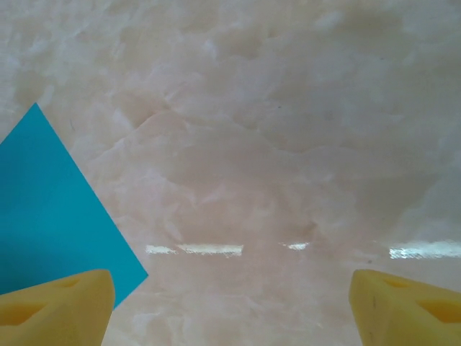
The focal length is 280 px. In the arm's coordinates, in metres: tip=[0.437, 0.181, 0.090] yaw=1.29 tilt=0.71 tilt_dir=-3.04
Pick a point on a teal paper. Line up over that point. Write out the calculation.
Teal paper: at (58, 232)
Where the gripper would land: (272, 260)
Error right in the picture ≈ -0.164 m
Error up in the picture ≈ 0.017 m
Picture right, in the arm's axes = (cos(yaw), sin(yaw)) = (cos(1.29), sin(1.29)) = (0.277, 0.961)
Picture up, in the arm's axes = (-sin(yaw), cos(yaw)) = (-0.961, 0.277)
Move = error right × picture right + error up × picture up = -0.164 × (0.277, 0.961) + 0.017 × (-0.961, 0.277) = (-0.062, -0.153) m
New position = tip + move = (0.437, 0.181) + (-0.062, -0.153) = (0.375, 0.028) m
Length of the move = √((-0.062)² + (-0.153)²) = 0.165 m
Lined up before moving (within 0.02 m)? 0.165 ≥ 0.02, so no
